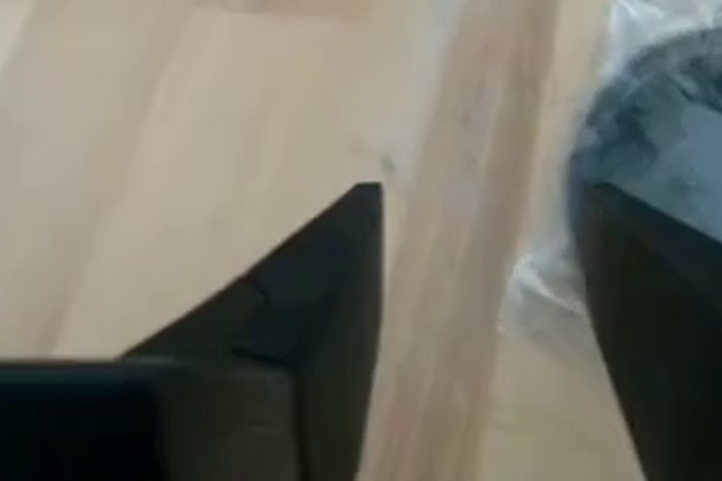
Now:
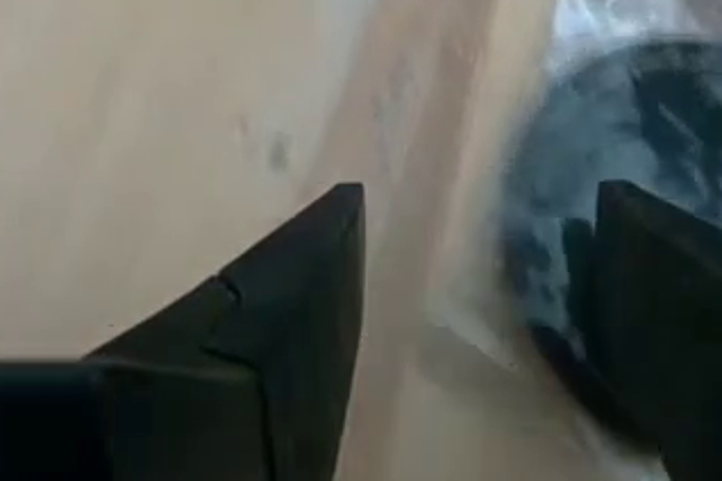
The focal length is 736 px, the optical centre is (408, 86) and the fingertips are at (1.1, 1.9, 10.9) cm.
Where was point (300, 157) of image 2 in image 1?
[404, 165]
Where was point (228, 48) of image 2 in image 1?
[341, 86]
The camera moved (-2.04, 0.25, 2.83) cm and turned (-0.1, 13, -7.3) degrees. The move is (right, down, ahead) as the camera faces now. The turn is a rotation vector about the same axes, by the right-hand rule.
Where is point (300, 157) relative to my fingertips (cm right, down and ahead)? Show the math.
In image 1: (404, 165)
Lens distortion: small
Without the rotation = (404, 165) rotated by (0.1, -13, 7.3) degrees = (224, 154)
Shift in x = 224 - 300 = -76 px
Pixels from centre = 224 - 408 = -184 px
Depth = (focal length × move right - pixels from centre × move ahead) / shift = (736 × (-2.04) - (-184) × 2.83) / (-76) = (-1501.44 - (-520.72)) / (-76) = -980.72 / (-76) = 12.9 cm
Right of the camera = (x - centre x) × depth / focal length = (300 - 408) × 12.9 / 736 = -1.9 cm
Down from the camera = (y - centre y) × depth / focal length = (157 - 86) × 12.9 / 736 = 1.2 cm
From the fingertips = (right, down, depth) - fingertips = (-1.9, 1.2, 12.9) - (1.1, 1.9, 10.9) = (-3.0, -0.7, 2.0) cm
Would closing now pinch that exact spot? no
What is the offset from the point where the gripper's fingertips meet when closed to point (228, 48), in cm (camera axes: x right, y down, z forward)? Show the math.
In image 1: (341, 86)
Lens distortion: small
Without the rotation = (341, 86) rotated by (0.1, -13, 7.3) degrees = (167, 65)
Shift in x = 167 - 228 = -61 px
Pixels from centre = 167 - 408 = -241 px
Depth = (focal length × move right - pixels from centre × move ahead) / shift = (736 × (-2.04) - (-241) × 2.83) / (-61) = (-1501.44 - (-682.03)) / (-61) = -819.41 / (-61) = 13.4 cm
Right of the camera = (x - centre x) × depth / focal length = (228 - 408) × 13.4 / 736 = -3.3 cm
Down from the camera = (y - centre y) × depth / focal length = (48 - 86) × 13.4 / 736 = -0.7 cm
From the fingertips = (right, down, depth) - fingertips = (-3.3, -0.7, 13.4) - (1.1, 1.9, 10.9) = (-4.4, -2.6, 2.5) cm
Would closing now pinch that exact spot? no
